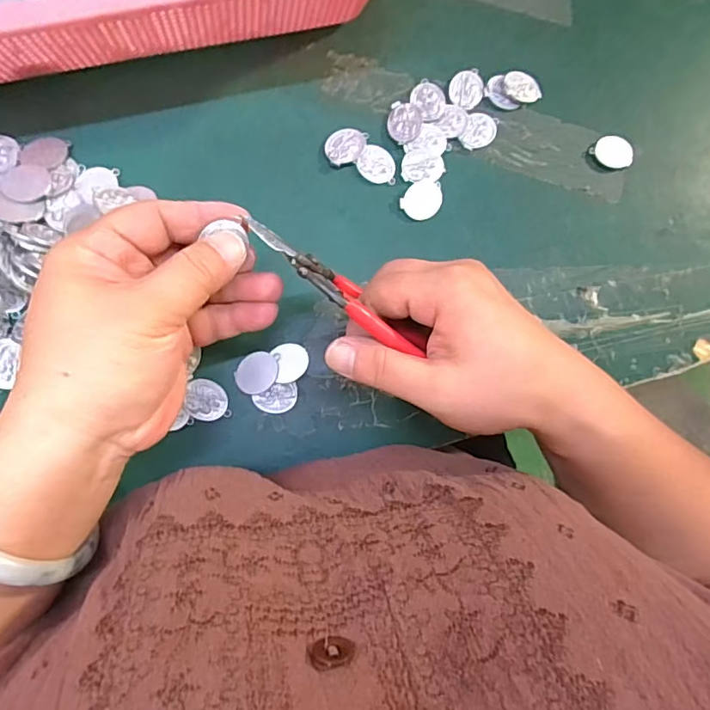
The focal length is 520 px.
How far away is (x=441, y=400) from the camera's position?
22.0 cm

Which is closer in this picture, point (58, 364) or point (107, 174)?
point (58, 364)

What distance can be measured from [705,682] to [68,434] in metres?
0.213

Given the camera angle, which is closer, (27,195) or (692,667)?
(692,667)

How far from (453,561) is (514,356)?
87 millimetres

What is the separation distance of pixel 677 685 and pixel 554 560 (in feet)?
0.148

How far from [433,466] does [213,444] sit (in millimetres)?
122

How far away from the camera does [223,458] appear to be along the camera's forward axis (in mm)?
289

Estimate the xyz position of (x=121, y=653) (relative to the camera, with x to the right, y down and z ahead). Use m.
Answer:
(-0.068, 0.087, 0.152)

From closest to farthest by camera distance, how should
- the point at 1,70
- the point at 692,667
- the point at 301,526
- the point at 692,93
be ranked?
1. the point at 692,667
2. the point at 301,526
3. the point at 1,70
4. the point at 692,93

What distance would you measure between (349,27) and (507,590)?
324 millimetres

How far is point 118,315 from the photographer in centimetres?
18.4

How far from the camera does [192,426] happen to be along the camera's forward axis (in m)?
0.286

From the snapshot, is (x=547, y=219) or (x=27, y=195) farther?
(x=547, y=219)

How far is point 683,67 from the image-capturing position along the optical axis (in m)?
0.350

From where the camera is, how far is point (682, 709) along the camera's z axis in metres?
0.141

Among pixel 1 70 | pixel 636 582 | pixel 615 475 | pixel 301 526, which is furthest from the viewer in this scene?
pixel 1 70

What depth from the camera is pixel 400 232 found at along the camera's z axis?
0.315m

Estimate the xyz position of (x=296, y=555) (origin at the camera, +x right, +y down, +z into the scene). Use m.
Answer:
(-0.021, 0.074, 0.193)

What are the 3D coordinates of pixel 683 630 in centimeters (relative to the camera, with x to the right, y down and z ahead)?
(10.1, 8.5, 16.1)

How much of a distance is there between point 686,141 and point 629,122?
0.131 ft

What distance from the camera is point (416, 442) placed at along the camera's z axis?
302mm

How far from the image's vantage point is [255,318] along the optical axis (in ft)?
0.780
